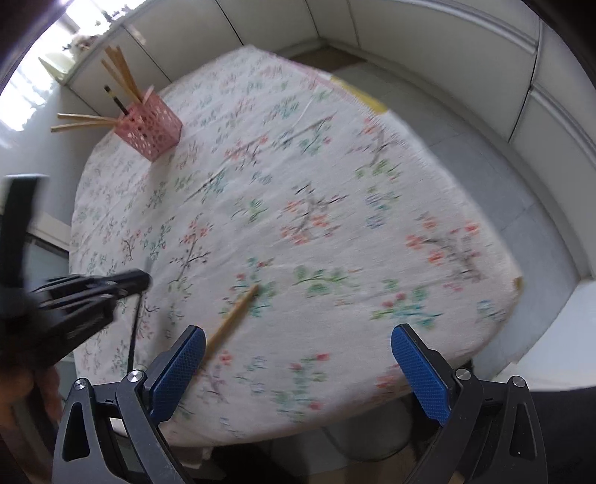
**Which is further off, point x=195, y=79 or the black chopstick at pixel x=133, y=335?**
The farther one is point x=195, y=79.

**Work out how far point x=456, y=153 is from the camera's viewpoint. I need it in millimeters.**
It's 477mm away.

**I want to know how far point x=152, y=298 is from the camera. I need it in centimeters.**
Point x=152, y=298 sits about 20.3cm away.

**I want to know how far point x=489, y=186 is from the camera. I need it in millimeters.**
About 423mm.

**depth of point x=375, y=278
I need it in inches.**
Somewhere near 5.6in.

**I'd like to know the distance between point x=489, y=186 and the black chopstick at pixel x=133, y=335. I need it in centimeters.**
Roughly 77.6cm.

